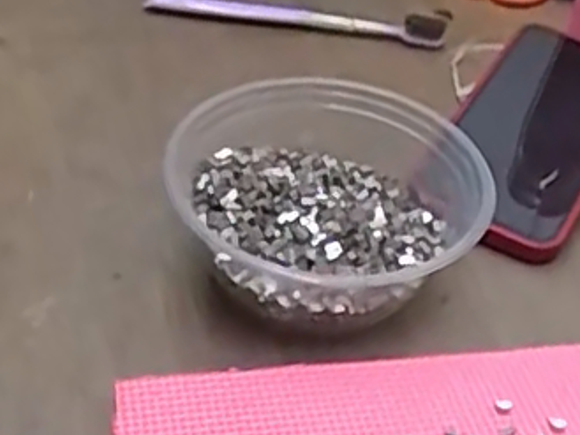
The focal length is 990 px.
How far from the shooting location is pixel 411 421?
37.8cm

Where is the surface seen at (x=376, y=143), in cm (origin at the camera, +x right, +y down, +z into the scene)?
(4.3, -3.7, 50.2)

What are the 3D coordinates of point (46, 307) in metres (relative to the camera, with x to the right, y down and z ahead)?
(-0.106, 0.039, 0.425)

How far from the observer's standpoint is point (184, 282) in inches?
17.67

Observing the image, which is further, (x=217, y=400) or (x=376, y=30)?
(x=376, y=30)

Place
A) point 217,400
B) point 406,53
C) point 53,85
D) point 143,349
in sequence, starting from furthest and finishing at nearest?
point 406,53 > point 53,85 > point 143,349 > point 217,400

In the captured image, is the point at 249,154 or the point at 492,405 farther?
the point at 249,154

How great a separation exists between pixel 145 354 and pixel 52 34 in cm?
27.8

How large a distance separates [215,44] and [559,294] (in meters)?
0.271

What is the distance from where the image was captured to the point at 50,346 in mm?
411

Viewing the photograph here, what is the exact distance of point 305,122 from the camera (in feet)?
1.578

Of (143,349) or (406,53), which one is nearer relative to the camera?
(143,349)

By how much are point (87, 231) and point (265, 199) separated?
92 millimetres

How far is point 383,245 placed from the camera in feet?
1.406

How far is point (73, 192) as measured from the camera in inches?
19.00

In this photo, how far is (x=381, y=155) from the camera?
0.506 m

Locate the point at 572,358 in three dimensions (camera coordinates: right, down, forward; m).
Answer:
(0.116, 0.059, 0.421)

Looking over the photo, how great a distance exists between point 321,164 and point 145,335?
121mm

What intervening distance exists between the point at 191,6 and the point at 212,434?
33.0 centimetres

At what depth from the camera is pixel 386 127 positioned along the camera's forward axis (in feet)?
1.640

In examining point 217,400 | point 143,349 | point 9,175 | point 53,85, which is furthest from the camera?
point 53,85

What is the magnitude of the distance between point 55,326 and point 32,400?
0.041m

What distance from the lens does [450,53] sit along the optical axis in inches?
24.35
